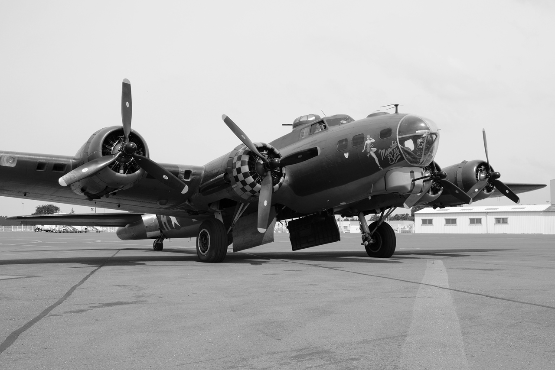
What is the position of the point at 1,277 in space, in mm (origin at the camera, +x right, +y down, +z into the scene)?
(-5865, 1970, 9578)

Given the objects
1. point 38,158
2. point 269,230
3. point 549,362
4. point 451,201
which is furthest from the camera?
point 451,201

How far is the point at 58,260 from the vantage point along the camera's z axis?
594 inches

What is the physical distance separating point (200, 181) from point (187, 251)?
30.9ft

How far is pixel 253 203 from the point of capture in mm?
15031

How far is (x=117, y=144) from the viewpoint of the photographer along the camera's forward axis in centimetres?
1248

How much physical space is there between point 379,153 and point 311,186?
2.56 meters

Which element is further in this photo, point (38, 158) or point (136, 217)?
point (136, 217)

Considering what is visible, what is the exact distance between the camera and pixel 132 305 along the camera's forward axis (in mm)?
6250

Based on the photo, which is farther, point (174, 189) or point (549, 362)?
point (174, 189)

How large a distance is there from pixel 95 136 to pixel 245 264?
563 cm

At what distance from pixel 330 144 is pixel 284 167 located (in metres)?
1.62

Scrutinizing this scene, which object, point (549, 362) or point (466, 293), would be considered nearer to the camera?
point (549, 362)

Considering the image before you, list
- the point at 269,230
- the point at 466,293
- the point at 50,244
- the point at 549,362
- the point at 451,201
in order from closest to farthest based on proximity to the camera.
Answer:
1. the point at 549,362
2. the point at 466,293
3. the point at 269,230
4. the point at 451,201
5. the point at 50,244

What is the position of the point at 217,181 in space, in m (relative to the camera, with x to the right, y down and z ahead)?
(-1.85, -0.11, 13.80)

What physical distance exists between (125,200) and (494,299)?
12.1m

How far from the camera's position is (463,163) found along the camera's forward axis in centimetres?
1925

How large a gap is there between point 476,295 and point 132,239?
1947 cm

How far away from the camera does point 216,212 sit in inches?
595

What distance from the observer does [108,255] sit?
18.6 m

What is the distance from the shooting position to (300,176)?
14.3 metres

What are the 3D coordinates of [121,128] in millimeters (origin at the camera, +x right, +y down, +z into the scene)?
(-4381, -1590, 12648)

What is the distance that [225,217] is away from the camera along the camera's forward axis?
16.3m
